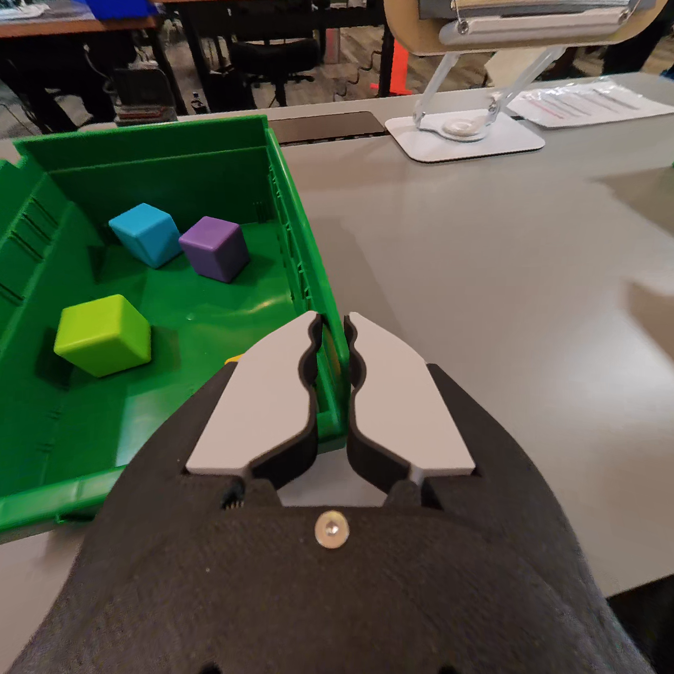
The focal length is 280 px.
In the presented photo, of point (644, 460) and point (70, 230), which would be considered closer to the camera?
point (644, 460)

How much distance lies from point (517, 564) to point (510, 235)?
35.9 centimetres

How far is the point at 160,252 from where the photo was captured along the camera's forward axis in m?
0.28

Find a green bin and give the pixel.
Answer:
(287, 203)

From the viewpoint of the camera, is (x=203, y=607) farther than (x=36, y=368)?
No

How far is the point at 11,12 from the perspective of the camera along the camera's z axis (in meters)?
1.12

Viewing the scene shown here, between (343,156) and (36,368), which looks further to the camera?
(343,156)

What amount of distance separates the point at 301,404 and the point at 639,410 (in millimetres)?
265

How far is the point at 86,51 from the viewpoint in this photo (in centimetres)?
115.1

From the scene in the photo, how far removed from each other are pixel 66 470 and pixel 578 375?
1.223ft

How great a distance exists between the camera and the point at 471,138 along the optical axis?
45.0cm

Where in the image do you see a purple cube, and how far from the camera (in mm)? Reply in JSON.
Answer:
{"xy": [215, 247], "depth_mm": 249}

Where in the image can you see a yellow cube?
(233, 360)

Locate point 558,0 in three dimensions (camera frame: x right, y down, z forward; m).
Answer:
(0.235, -0.357, 0.300)

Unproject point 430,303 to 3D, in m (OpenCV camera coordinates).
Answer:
(0.088, -0.031, 0.266)

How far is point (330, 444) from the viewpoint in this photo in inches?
6.03

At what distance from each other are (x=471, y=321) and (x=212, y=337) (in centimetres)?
22.9

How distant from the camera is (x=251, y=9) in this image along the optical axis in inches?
50.59

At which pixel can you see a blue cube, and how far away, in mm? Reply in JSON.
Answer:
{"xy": [146, 233], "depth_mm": 265}

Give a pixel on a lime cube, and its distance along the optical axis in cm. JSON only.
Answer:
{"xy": [104, 336], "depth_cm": 19.6}

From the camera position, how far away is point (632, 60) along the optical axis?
2026 mm

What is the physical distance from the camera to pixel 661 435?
195 millimetres
